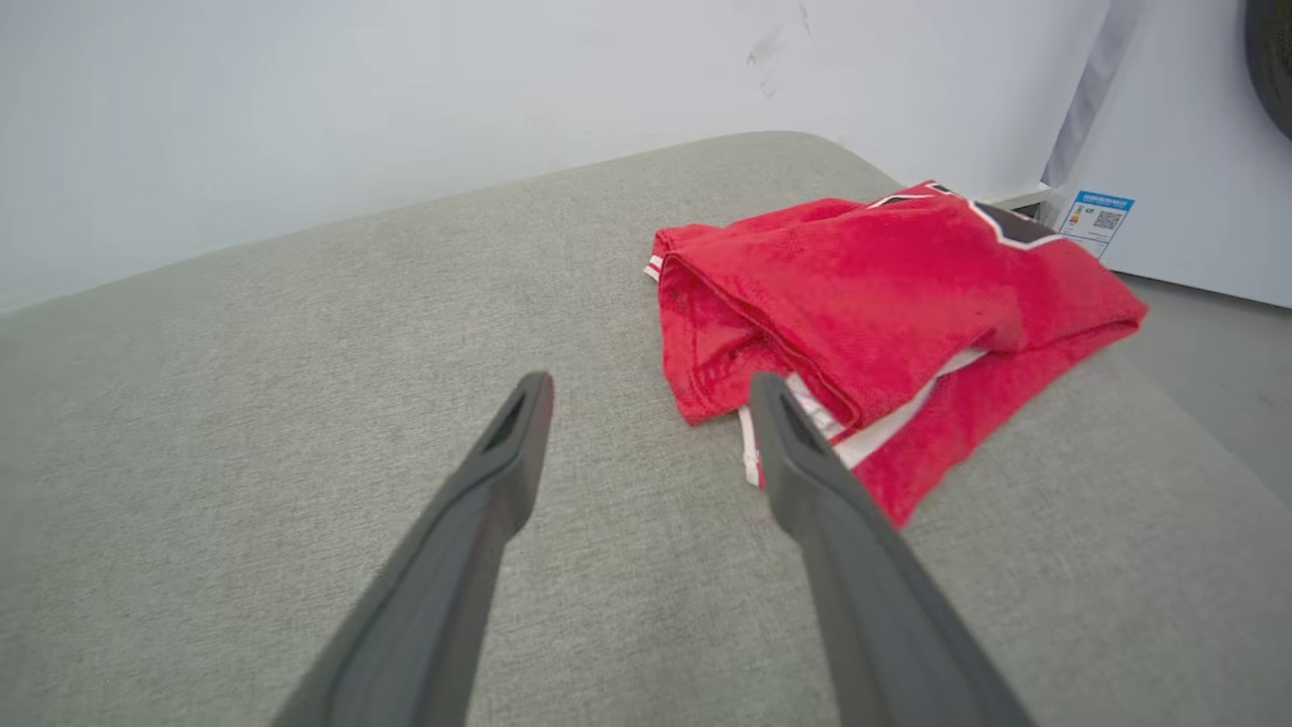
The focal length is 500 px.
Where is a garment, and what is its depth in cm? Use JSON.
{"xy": [917, 301], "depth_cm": 21.0}
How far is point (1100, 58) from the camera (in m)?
0.676
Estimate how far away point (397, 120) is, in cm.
55.6
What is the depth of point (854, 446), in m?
0.196
